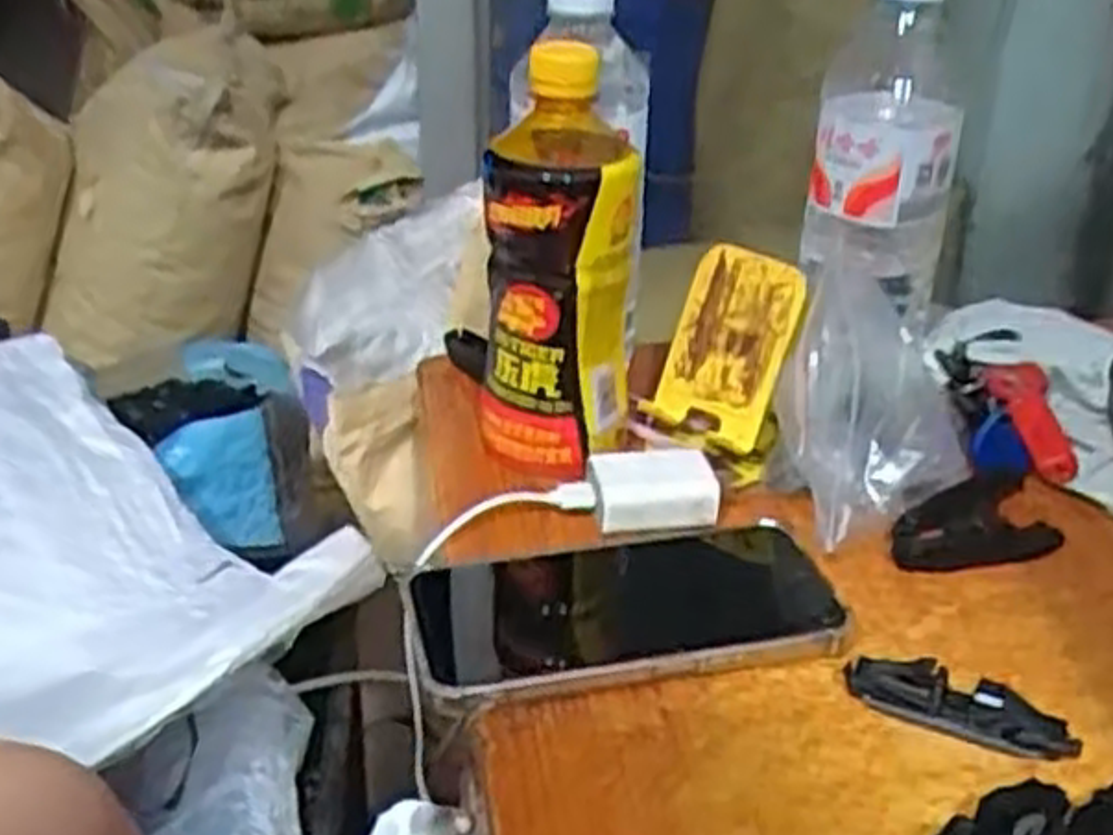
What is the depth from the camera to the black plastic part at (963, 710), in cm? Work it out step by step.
Opposite edges: (844, 667), (1081, 746)
True size across the line of sight: about 9.0 cm
Size in pixels = sqrt((1081 - 844)^2 + (746 - 667)^2) = 250 px
Focal length: about 1270 px
Depth = focal length * true size / size in pixels = 1270 * 9.0 / 250 = 45.7 cm
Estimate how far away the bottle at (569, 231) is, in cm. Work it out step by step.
Opposite edges: (569, 40), (558, 480)
True size across the line of sight: about 20.4 cm
Size in pixels = sqrt((569 - 558)^2 + (480 - 40)^2) = 440 px
Depth = focal length * true size / size in pixels = 1270 * 20.4 / 440 = 58.9 cm
